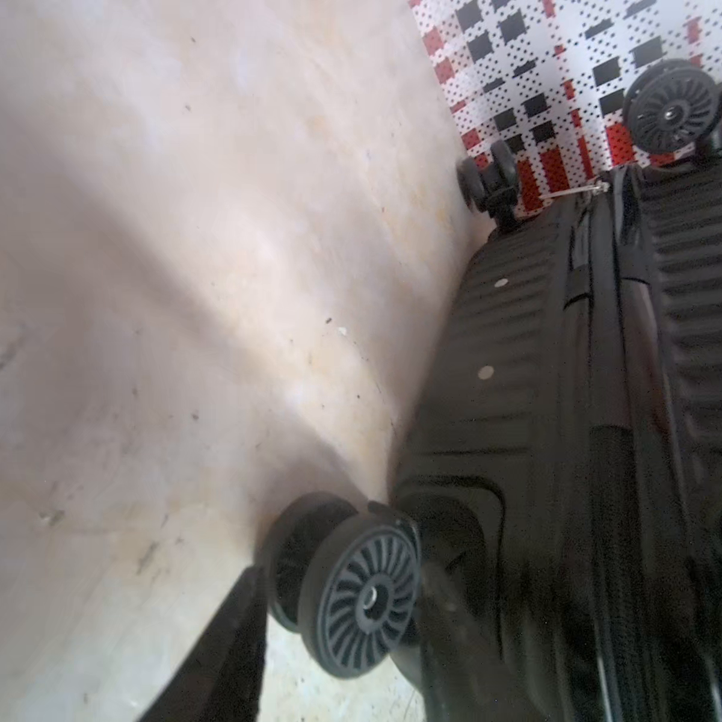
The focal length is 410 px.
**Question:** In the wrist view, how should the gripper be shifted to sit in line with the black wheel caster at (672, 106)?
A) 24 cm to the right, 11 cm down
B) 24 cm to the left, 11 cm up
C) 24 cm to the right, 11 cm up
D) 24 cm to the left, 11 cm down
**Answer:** C)

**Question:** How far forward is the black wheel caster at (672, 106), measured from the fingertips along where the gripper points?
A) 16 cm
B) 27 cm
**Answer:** B)

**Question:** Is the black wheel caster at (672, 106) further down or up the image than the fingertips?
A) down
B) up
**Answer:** B)

